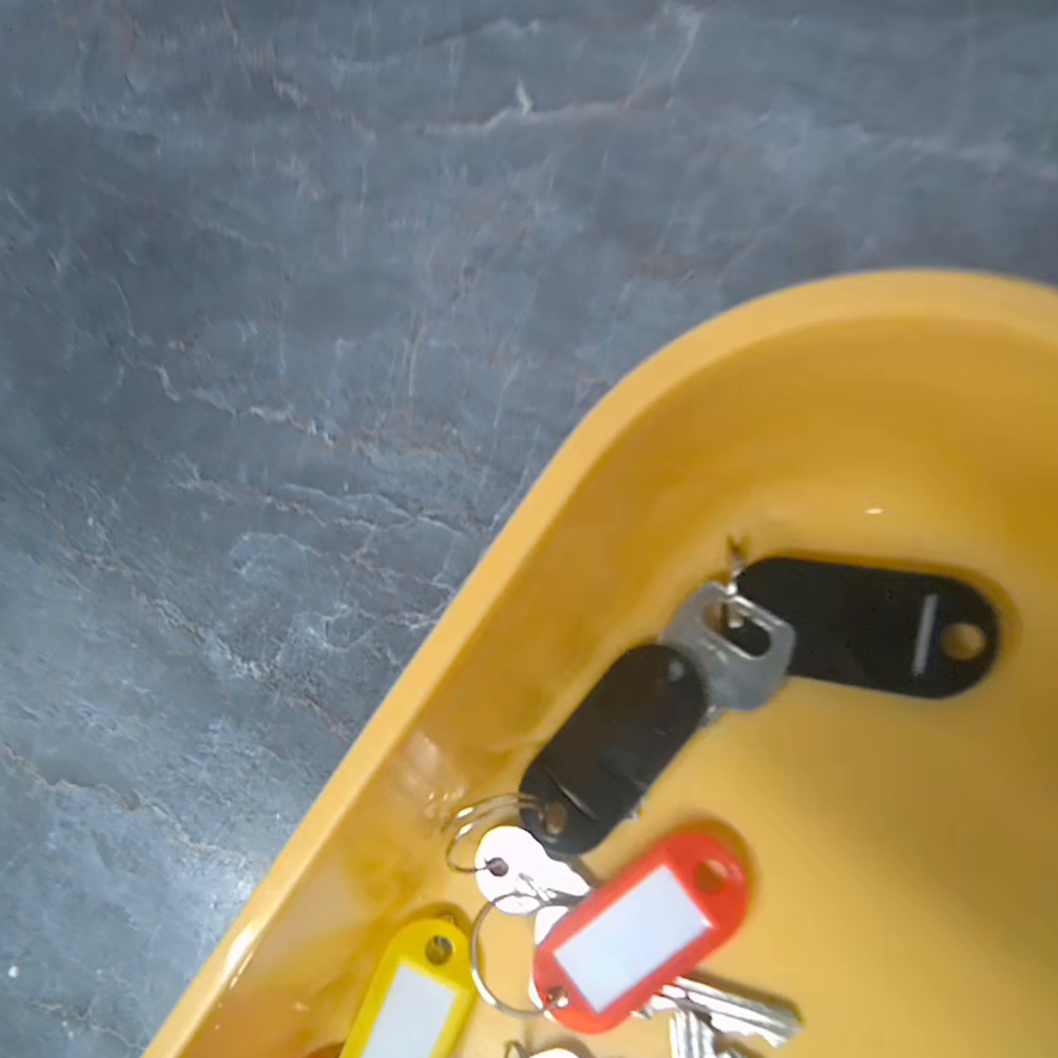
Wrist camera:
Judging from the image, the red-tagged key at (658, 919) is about 5 cm long.
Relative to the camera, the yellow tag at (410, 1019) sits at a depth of 18 cm.
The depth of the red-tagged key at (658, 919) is 17 cm.
